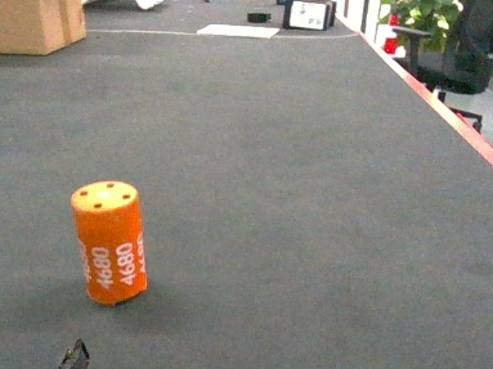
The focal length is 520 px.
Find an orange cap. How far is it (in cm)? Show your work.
Position in the image: (106, 206)
Endpoints: (101, 181), (122, 300)
Apparent span = √((122 - 101)² + (300 - 181)²) = 121 px
Real span ≈ 8.8 cm
Depth = focal length · real span / apparent span = 520 · 8.8 / 121 = 37.8 cm
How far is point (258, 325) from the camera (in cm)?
36.8
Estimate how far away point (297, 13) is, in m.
1.529
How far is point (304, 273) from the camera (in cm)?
42.6
